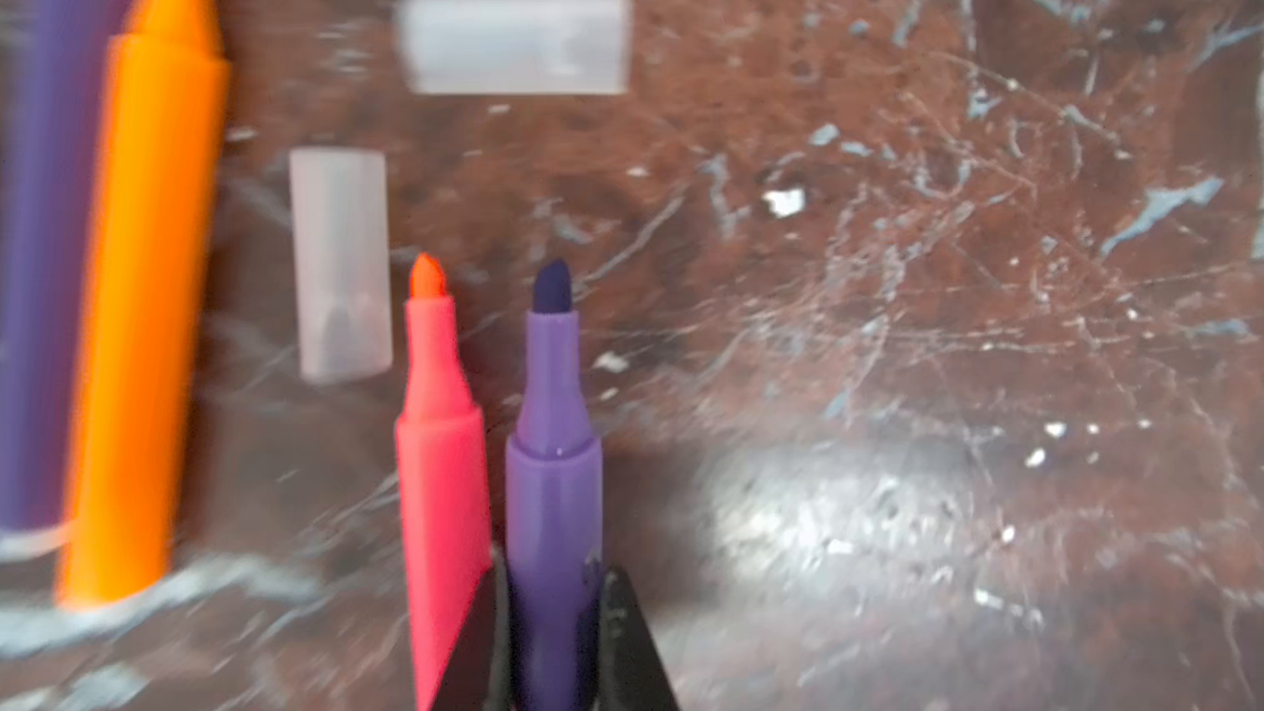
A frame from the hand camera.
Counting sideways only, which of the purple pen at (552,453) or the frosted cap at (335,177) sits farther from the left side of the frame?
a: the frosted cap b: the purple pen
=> b
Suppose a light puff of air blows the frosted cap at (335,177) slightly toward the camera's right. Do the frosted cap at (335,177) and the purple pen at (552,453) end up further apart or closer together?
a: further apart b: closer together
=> b
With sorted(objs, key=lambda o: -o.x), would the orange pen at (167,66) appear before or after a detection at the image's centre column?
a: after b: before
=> a
